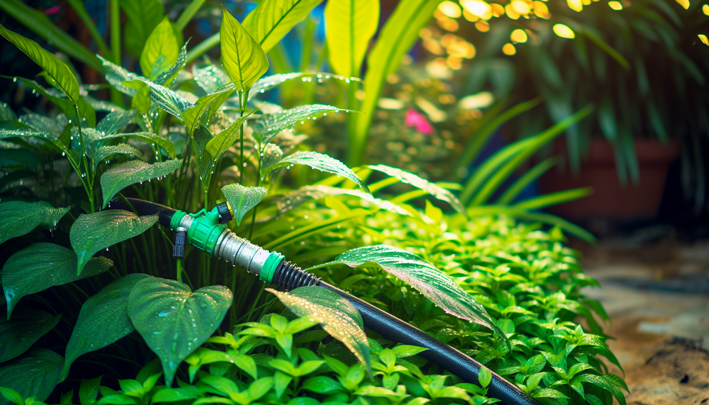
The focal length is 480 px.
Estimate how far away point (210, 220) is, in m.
0.472
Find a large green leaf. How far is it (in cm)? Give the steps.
Pixel: (420, 280)
Edges: (348, 250), (504, 334)
Size in pixels = sqrt((504 - 348)**2 + (334 - 250)**2) = 177 px
Actual size ~ 16.9 cm
Distance from the camera = focal length * actual size / size in pixels = 480 * 16.9 / 177 = 45.8 cm
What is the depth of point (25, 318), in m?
0.469
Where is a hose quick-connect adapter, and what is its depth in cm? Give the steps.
Pixel: (237, 246)
Edges: (176, 212), (316, 284)
Size in pixels = sqrt((316 - 176)**2 + (284 - 212)**2) = 157 px
Actual size ~ 15.5 cm
Distance from the camera = focal length * actual size / size in pixels = 480 * 15.5 / 157 = 47.4 cm
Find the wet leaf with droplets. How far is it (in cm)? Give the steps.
Pixel: (103, 318)
Edges: (61, 377), (138, 273)
Size in pixels = sqrt((138 - 61)**2 + (377 - 273)**2) = 129 px
Actual size ~ 10.9 cm
Distance from the camera = focal length * actual size / size in pixels = 480 * 10.9 / 129 = 40.6 cm
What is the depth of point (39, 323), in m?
0.468
